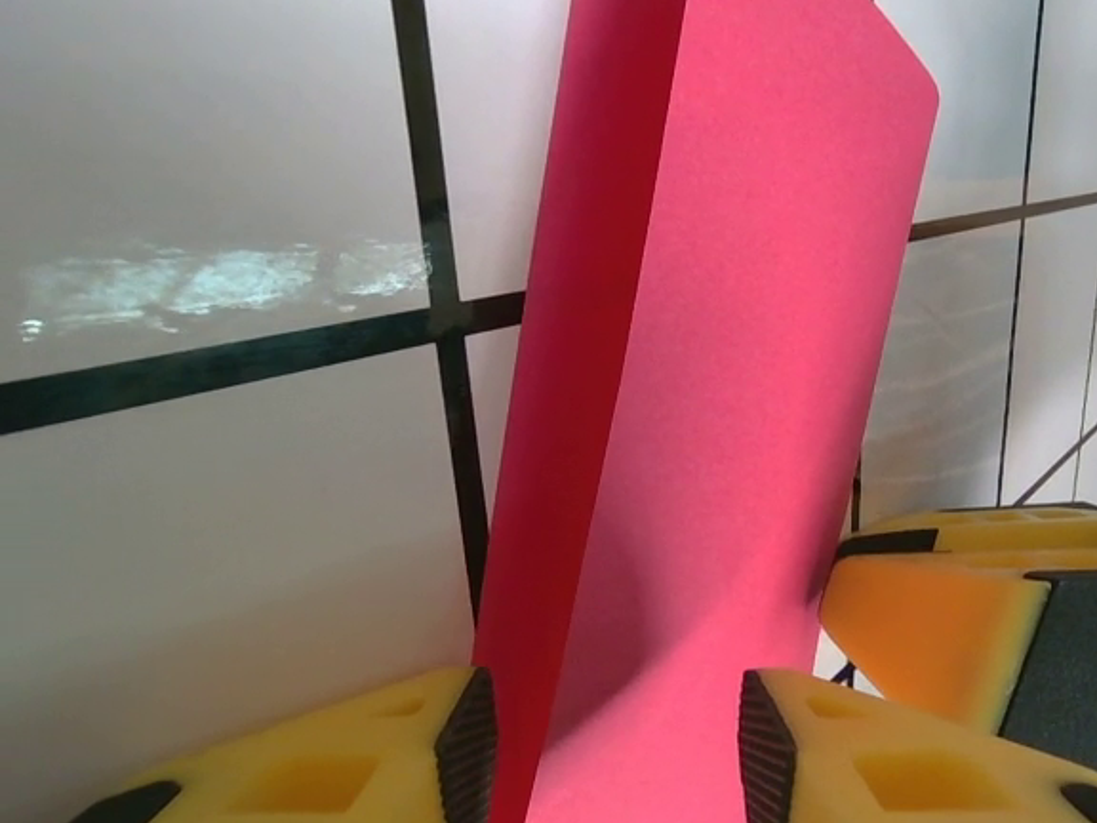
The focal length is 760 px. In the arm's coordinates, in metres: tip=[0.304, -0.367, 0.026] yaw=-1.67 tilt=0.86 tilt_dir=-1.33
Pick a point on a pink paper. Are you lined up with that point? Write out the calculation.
Pink paper: pixel (688, 498)
Where the gripper would land if lowered straight down: (585, 686)
Gap right in the image ≈ 0.021 m
Gap up in the image ≈ 0.020 m
Image right, in the arm's axes = (cos(yaw), sin(yaw)) = (cos(-1.67), sin(-1.67)) = (-0.099, -0.995)
Image up, in the arm's axes = (-sin(yaw), cos(yaw)) = (0.995, -0.099)
Move = gap right × image right + gap up × image up = 0.021 × (-0.099, -0.995) + 0.020 × (0.995, -0.099) = (0.018, -0.023) m
New position = tip + move = (0.304, -0.367) + (0.018, -0.023) = (0.322, -0.390) m
Distance to move = √(0.018² + (-0.023)²) = 0.029 m
Lined up (within 0.02 m)? 0.029 ≥ 0.02, so no
